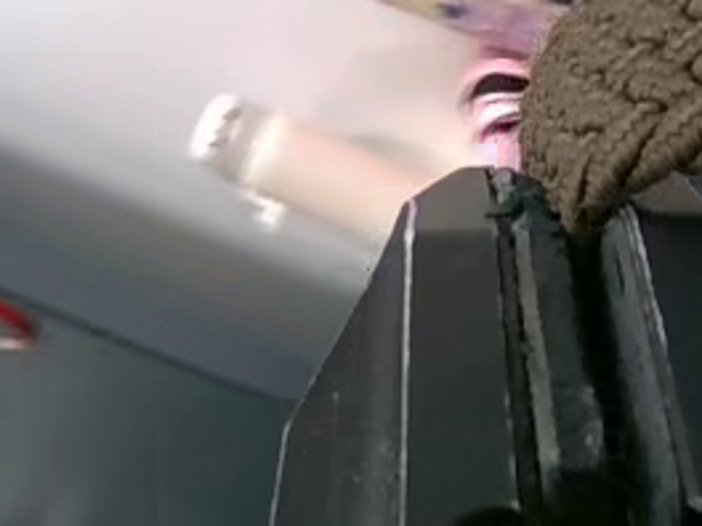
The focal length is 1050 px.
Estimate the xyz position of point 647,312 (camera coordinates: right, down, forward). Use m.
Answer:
(0.019, 0.003, 0.065)

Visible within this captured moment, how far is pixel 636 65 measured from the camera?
73 millimetres

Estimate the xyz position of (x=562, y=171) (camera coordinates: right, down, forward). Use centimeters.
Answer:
(1.6, -0.7, 7.5)

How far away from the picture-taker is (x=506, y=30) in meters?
0.71

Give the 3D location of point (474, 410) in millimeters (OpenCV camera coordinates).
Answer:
(7, 8, 61)

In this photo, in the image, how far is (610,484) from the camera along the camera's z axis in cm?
6.2

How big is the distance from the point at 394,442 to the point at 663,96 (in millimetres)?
30

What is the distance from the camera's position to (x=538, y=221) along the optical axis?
0.246 ft

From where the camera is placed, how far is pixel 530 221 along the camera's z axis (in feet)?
0.25

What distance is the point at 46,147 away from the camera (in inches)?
43.78

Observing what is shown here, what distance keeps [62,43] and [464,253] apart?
0.94 meters

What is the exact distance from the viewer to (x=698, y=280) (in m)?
0.07

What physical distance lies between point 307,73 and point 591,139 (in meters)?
0.84

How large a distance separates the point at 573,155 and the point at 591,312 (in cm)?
1.2

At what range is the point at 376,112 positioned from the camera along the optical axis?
909mm

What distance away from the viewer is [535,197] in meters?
0.08
